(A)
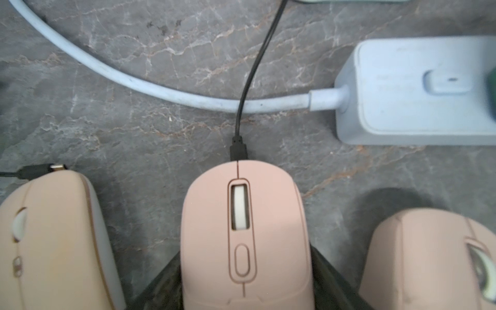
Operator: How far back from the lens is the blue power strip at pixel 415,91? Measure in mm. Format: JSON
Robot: {"result_mm": 78}
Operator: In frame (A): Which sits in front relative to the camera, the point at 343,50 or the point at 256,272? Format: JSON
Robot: {"result": "point at 256,272"}
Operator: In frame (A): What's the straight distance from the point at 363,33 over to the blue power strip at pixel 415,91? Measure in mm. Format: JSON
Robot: {"result_mm": 59}
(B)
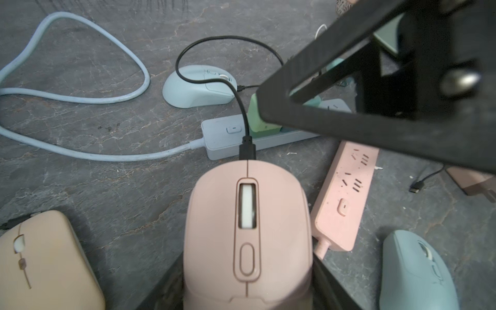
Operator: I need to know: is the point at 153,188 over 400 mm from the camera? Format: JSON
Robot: {"result": false}
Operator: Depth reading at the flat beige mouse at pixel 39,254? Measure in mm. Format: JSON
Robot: {"result_mm": 138}
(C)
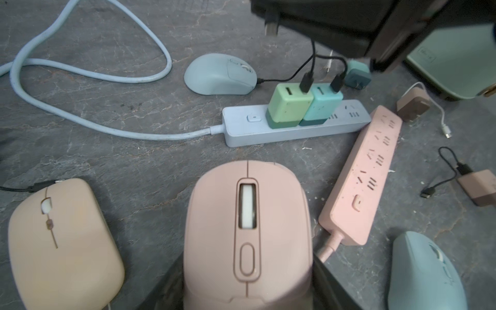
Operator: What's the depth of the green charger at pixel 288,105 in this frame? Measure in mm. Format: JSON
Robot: {"result_mm": 189}
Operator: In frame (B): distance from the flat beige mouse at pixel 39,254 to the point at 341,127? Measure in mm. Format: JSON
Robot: {"result_mm": 228}
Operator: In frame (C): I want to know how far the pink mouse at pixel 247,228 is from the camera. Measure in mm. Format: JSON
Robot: {"result_mm": 73}
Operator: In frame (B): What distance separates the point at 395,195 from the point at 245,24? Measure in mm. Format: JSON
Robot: {"result_mm": 427}
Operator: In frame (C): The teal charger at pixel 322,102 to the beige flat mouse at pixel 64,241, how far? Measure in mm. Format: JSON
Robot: {"result_mm": 264}
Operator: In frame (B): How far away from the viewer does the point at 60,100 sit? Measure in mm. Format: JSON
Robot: {"result_mm": 228}
